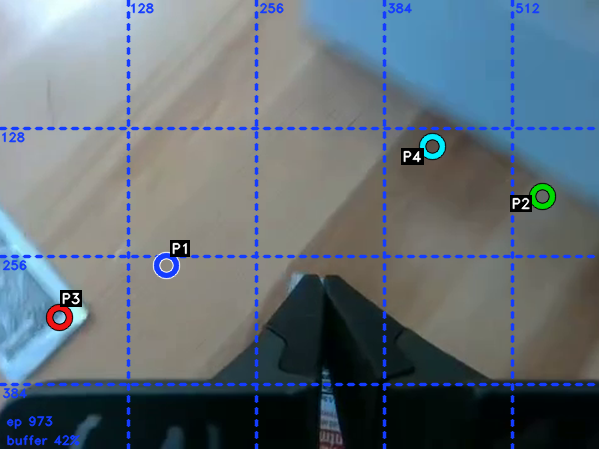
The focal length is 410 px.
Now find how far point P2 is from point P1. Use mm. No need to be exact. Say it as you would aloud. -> One hundred twenty-nine millimetres.
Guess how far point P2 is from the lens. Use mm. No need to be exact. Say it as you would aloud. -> One hundred thirty-eight millimetres.
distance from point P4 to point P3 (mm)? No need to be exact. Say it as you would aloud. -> One hundred forty millimetres.
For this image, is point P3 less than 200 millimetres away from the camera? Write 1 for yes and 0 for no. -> 1
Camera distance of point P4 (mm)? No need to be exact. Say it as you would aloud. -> One hundred forty-four millimetres.
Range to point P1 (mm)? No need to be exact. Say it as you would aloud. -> One hundred thirty-four millimetres.
